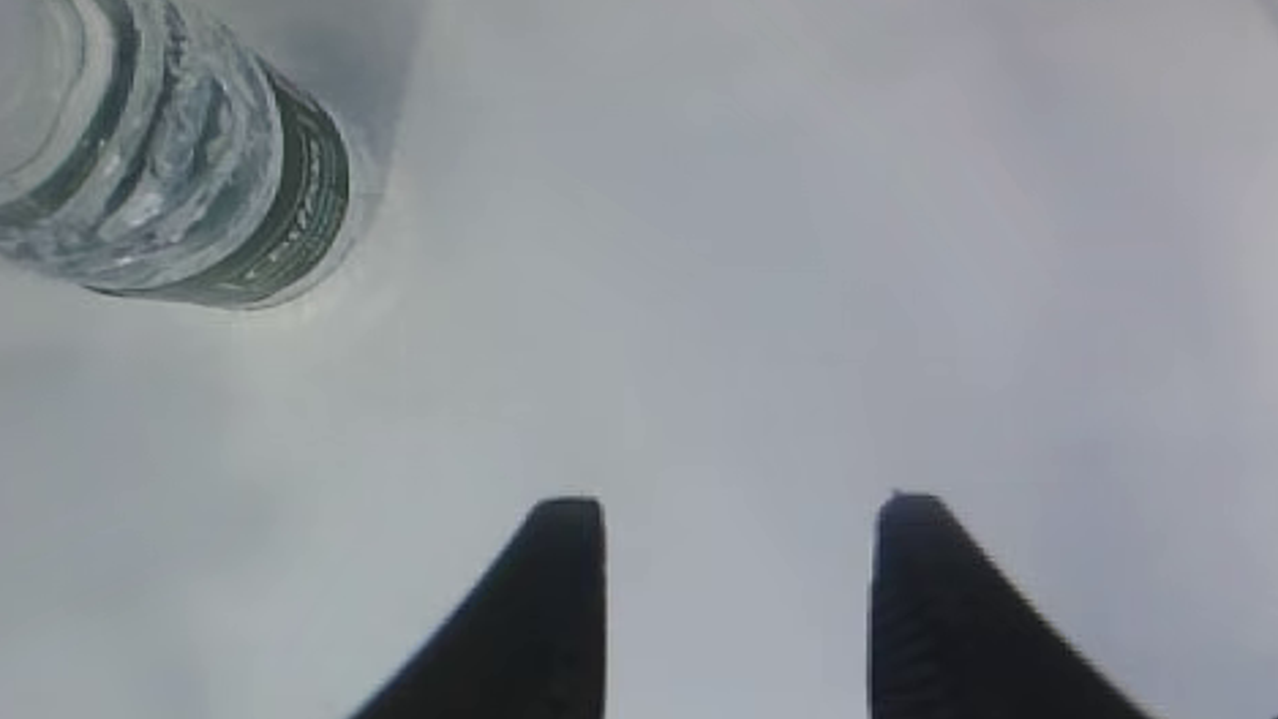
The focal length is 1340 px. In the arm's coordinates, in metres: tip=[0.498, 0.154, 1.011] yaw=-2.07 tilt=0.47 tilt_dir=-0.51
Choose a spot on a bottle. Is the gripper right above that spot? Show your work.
Bottle: pixel (72, 110)
Spot straight below the gripper: (716, 450)
Gap right in the picture ≈ -0.109 m
Gap up in the picture ≈ 0.062 m
Picture right, in the arm's axes = (cos(yaw), sin(yaw)) = (cos(-2.07), sin(-2.07)) = (-0.479, -0.878)
Picture up, in the arm's axes = (-sin(yaw), cos(yaw)) = (0.878, -0.479)
Move = gap right * picture right + gap up * picture up = -0.109 * (-0.479, -0.878) + 0.062 * (0.878, -0.479) = (0.107, 0.066) m
New position = tip + move = (0.498, 0.154) + (0.107, 0.066) = (0.605, 0.220) m
Distance to move = sqrt(0.107^2 + 0.066^2) = 0.126 m
Lined up (within 0.02 m)? 0.126 >= 0.02, so no
